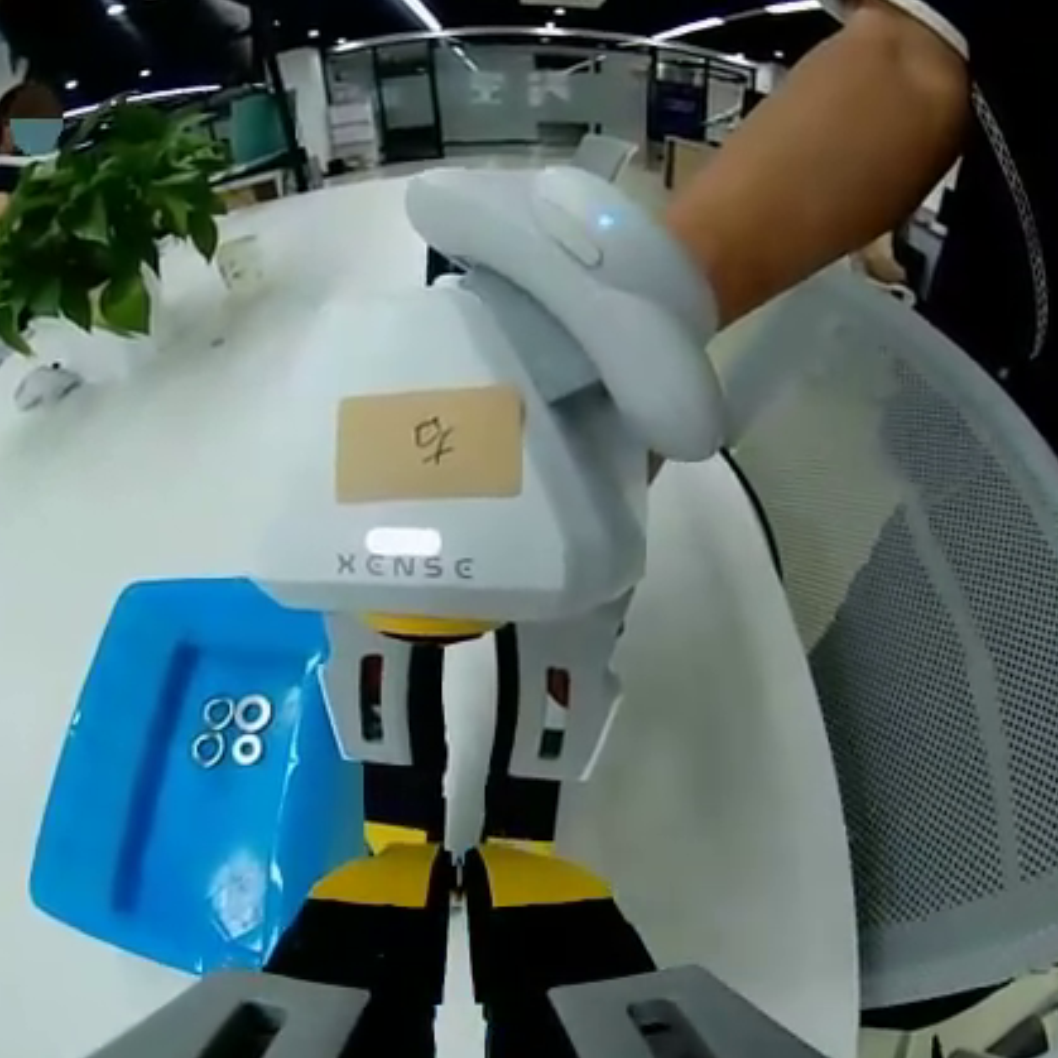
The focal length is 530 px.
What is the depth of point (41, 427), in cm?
48.2
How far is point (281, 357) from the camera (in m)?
0.474
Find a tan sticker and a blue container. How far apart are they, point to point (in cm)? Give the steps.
Tan sticker: pixel (430, 440), depth ≈ 6.8 cm
Blue container: pixel (178, 862), depth ≈ 20.1 cm
Difference in the image plane ≈ 18.7 cm
Depth difference = 20.1 − 6.8 = 13.3 cm
Straight-line distance = √(difference in the image plane² + depth difference²) = √(18.7² + 13.3²) = 22.9 cm
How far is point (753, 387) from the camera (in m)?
0.340
